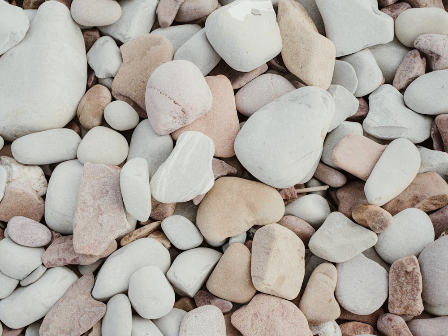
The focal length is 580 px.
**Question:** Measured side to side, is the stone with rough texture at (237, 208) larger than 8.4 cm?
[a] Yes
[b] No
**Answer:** b

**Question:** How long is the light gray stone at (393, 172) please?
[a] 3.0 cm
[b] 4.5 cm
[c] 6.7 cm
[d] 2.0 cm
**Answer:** c

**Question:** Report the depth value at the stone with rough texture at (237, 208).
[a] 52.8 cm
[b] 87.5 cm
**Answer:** a

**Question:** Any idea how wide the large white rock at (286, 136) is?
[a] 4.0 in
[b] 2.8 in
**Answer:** b

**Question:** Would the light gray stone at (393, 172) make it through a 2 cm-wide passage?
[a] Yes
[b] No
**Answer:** b

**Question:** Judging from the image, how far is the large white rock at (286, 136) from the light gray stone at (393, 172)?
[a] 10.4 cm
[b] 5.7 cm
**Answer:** a

